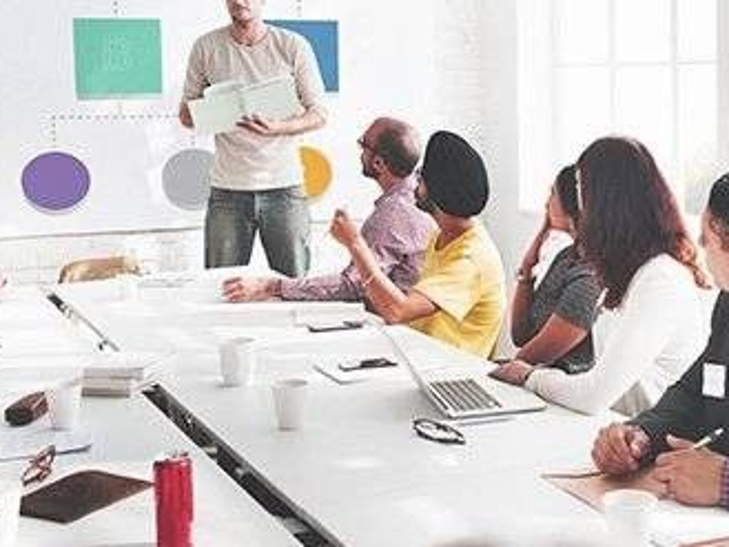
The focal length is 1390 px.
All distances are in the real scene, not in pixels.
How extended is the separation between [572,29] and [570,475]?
15.2 feet

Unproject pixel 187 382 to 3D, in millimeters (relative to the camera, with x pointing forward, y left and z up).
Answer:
(3425, 432, -266)

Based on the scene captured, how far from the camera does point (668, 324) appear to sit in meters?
3.07

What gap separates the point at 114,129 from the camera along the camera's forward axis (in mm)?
6510

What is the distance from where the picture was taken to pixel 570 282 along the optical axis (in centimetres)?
366

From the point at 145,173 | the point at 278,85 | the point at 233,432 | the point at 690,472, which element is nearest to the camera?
the point at 690,472

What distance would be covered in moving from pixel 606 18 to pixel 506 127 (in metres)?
0.83

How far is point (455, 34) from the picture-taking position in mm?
7209

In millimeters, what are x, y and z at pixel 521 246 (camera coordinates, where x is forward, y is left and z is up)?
(6916, -786, 133)

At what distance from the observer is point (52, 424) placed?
2.93m

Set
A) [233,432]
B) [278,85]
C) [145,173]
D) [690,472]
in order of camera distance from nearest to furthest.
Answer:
[690,472] < [233,432] < [278,85] < [145,173]

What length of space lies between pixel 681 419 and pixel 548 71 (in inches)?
172

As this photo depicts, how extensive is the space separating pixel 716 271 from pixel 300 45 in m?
3.52

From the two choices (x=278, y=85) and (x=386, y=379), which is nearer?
(x=386, y=379)

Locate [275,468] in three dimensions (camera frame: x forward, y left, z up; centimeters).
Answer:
(258, 16, -36)

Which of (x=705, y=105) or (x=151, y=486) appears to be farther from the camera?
(x=705, y=105)

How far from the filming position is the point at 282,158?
602cm

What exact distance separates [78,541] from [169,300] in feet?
8.55

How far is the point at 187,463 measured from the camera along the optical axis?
2155 millimetres

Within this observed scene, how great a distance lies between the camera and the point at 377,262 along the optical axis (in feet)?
14.2

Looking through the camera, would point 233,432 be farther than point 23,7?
No

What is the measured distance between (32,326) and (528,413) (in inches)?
76.1

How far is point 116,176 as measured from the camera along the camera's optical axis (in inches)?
258
